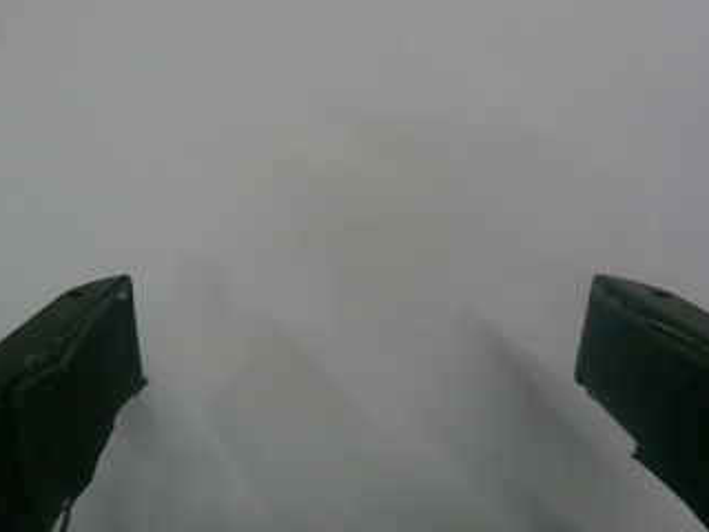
<question>Report the depth value at pixel <222, 58>. No need to be exact. Answer in a sentence.</question>
<answer>In camera coordinates, pixel <222, 58> has a depth of 168 mm.</answer>
<question>Depth comparison between pixel <38, 229> and pixel <634, 488>: which is farther? Answer in a sentence.</question>
<answer>In terms of distance to the camera, between pixel <38, 229> and pixel <634, 488> the larger belongs to pixel <38, 229>.</answer>
<question>Between pixel <242, 145> and pixel <38, 23>, which is nearer the lens? Answer in a sentence.</question>
<answer>Weighing pixel <38, 23> against pixel <242, 145> for camera distance, the nearer is pixel <242, 145>.</answer>
<question>Quick one: depth of pixel <364, 384>? No need to be exact. Answer in a sentence.</question>
<answer>Measured from the camera, pixel <364, 384> is 116 mm away.</answer>
<question>How far does pixel <566, 52> lie from the point of view of this shot? No need to be exact. Answer in a sentence.</question>
<answer>Along the camera's viewing axis, pixel <566, 52> is 170 mm out.</answer>
